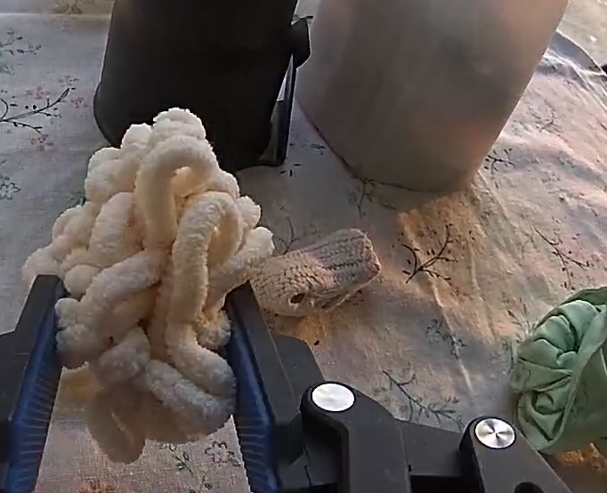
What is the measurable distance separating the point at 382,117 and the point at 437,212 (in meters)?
0.065

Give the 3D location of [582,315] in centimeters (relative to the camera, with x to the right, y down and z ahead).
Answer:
(12.6, 3.4, 22.2)

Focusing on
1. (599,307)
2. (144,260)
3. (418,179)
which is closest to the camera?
(144,260)

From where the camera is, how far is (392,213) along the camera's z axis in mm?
274

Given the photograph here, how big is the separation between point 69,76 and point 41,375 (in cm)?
21.0

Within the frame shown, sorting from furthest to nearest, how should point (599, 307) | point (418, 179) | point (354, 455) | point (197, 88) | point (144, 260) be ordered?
1. point (418, 179)
2. point (599, 307)
3. point (197, 88)
4. point (144, 260)
5. point (354, 455)

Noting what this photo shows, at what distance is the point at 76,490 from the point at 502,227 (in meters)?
0.250

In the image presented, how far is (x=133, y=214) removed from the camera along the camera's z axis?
10.0 cm

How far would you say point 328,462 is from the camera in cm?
7.8

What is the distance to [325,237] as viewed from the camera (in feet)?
0.811

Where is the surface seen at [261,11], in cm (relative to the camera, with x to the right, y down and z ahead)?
(-1.3, -8.6, 19.0)

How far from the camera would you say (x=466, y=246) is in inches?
11.04

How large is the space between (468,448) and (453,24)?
0.602 feet

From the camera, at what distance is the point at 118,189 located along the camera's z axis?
10.5 centimetres

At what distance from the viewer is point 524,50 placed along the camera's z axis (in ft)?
0.786

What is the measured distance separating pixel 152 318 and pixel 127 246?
15mm

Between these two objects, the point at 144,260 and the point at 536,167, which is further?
the point at 536,167

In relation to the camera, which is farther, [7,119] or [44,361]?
[7,119]

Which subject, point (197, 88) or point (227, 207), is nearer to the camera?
point (227, 207)

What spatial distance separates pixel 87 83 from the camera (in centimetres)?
25.1

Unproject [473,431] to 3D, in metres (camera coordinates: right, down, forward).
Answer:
(0.028, 0.029, 0.080)

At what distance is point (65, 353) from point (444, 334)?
0.183m

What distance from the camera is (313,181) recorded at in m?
0.265
